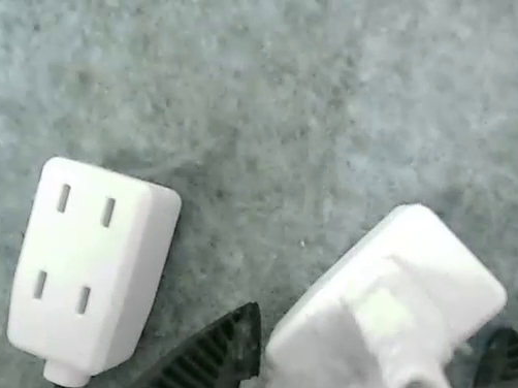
1. Is the white socket block at (89, 268)'s width under 6 centimetres? Write 1 for yes and 0 for no.
1
2. How far back from the lens is the white socket block at (89, 268)? Round it.
~11 centimetres
3. wondering how long the white socket block at (89, 268) is
Round it.
~6 centimetres
